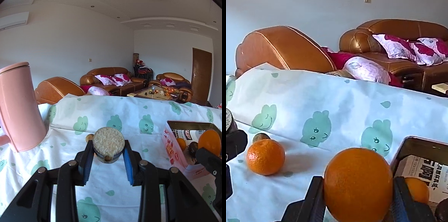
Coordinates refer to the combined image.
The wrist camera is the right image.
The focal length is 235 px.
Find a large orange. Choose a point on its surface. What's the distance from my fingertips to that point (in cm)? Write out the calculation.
Where the fingertips would meet: pixel (358, 187), depth ≈ 12.9 cm
Large orange: pixel (358, 191), depth ≈ 10.1 cm
Forward = object depth - fingertip depth = 10.1 - 12.9 = -2.8 cm
Right of the fingertips ≈ 0.0 cm
Down from the fingertips ≈ -0.6 cm
Straight-line distance = √(forward² + right² + down²) = √((-2.8)² + 0.0² + (-0.6)²) = 2.9 cm
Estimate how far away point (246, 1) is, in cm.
186.3
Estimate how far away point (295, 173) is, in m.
0.266
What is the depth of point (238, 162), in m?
0.271
